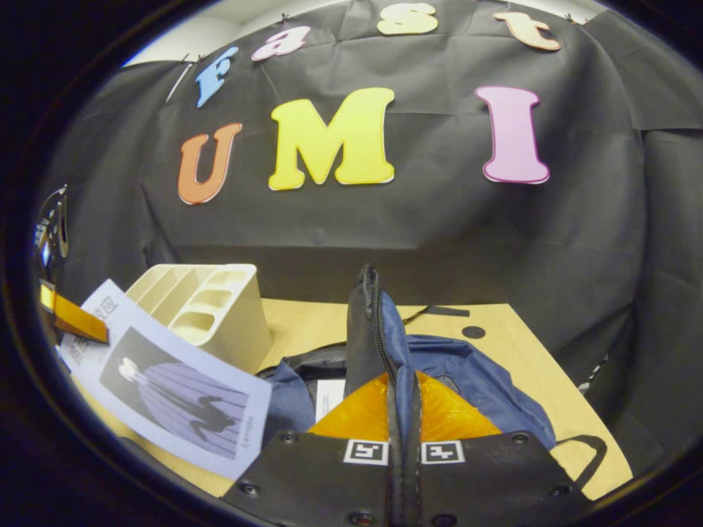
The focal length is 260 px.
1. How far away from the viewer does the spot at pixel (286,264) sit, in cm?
Approx. 73.7 cm
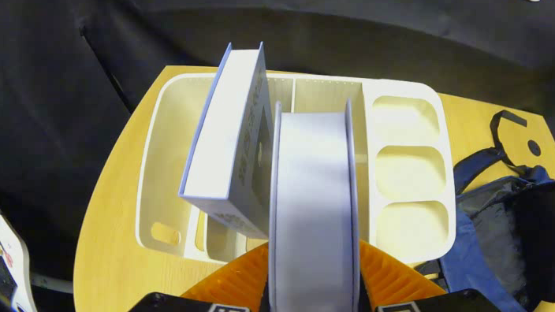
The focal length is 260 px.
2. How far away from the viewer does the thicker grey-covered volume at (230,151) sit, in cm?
Approx. 14.7 cm
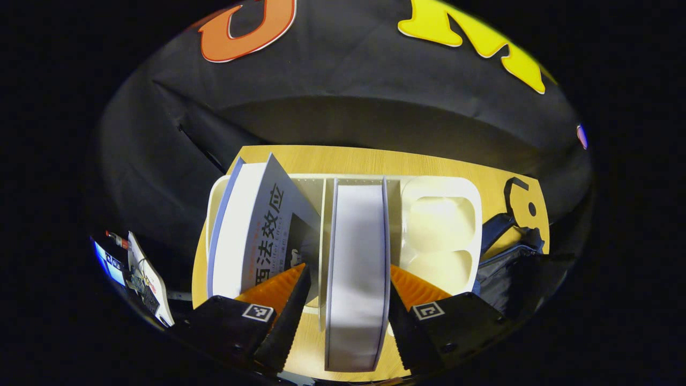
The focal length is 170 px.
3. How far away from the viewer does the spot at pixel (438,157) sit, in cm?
Approx. 39.3 cm
